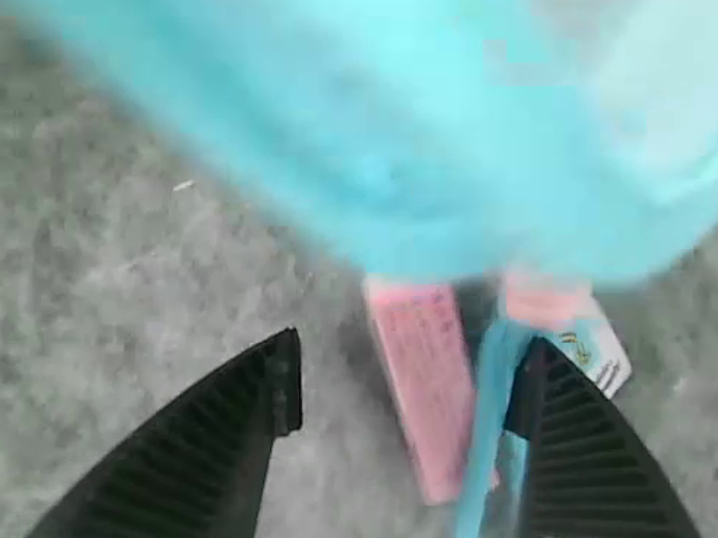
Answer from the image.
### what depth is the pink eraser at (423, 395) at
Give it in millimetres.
137 millimetres

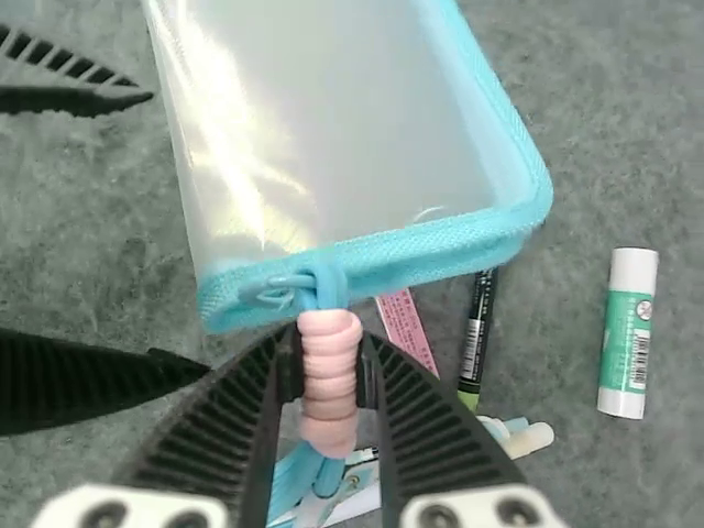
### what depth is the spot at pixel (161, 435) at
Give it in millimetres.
88 millimetres

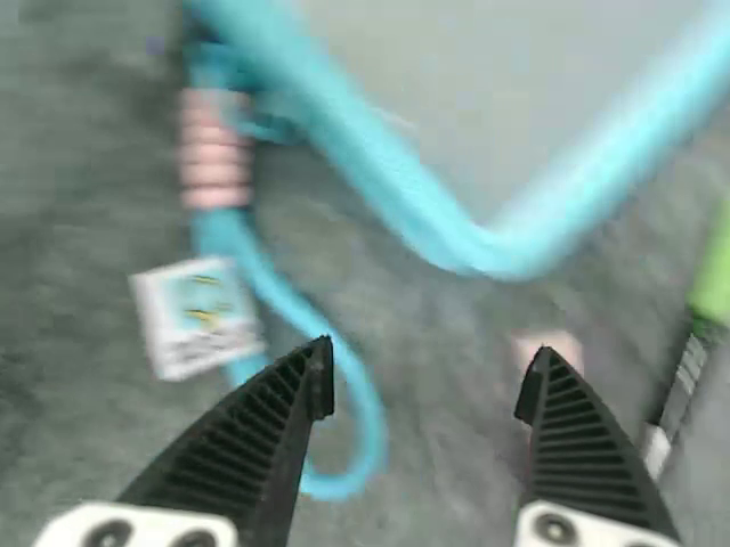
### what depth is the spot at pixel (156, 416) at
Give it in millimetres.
156 millimetres

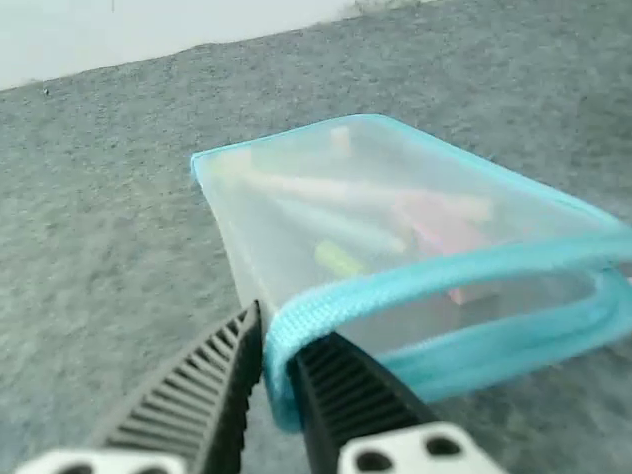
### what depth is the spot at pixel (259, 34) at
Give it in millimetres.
419 millimetres

